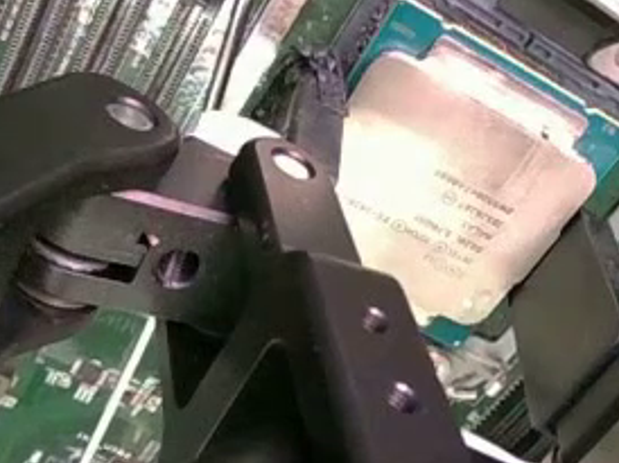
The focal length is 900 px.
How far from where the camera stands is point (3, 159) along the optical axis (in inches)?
3.70

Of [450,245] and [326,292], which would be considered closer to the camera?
[326,292]

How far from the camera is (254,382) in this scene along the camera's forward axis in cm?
9.4

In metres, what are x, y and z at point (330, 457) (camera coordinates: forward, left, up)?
(0.074, -0.002, -0.019)

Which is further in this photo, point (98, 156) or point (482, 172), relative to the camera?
point (482, 172)

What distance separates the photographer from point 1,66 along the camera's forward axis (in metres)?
0.151

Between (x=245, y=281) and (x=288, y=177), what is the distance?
0.014m

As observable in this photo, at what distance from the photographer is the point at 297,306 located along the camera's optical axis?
3.50 inches

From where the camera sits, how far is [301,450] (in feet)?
0.256

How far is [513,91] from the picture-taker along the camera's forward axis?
0.140 m

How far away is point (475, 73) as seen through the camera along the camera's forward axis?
0.139 meters

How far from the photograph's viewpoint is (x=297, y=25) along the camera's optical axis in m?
0.145

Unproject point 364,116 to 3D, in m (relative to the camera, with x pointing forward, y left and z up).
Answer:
(0.143, -0.009, 0.018)

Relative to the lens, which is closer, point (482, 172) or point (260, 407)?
point (260, 407)

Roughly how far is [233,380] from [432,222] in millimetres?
63

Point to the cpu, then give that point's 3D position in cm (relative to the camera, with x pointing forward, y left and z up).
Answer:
(482,152), at (14.3, -2.8, 1.3)
